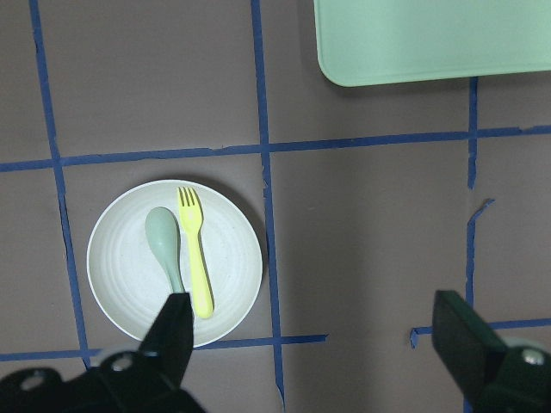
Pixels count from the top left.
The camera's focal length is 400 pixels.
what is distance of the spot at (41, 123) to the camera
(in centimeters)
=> 45.9 centimeters
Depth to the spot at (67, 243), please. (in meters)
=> 0.485 meters
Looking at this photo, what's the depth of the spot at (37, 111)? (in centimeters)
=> 45.6 centimeters
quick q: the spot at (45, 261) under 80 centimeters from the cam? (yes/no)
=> Yes
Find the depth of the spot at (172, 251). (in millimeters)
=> 483 millimeters
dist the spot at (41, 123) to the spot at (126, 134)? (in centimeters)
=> 9.7 centimeters
